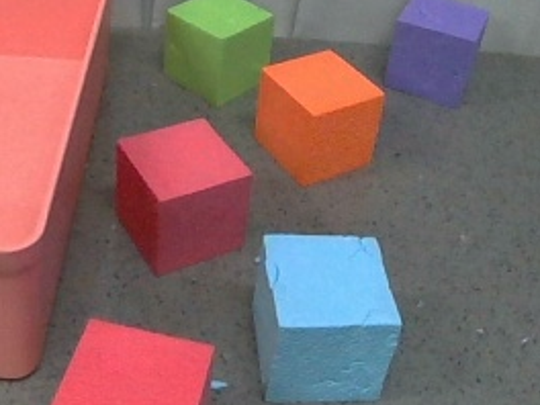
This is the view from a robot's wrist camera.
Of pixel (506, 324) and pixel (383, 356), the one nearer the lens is pixel (383, 356).
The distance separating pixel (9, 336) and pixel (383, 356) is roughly 18.1 cm.
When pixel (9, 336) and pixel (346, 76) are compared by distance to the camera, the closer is pixel (9, 336).
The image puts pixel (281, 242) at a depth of 42.8 cm.
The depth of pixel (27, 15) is 62.5 cm.
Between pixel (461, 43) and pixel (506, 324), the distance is 23.6 cm.
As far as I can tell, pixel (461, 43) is 63.1 cm from the camera.
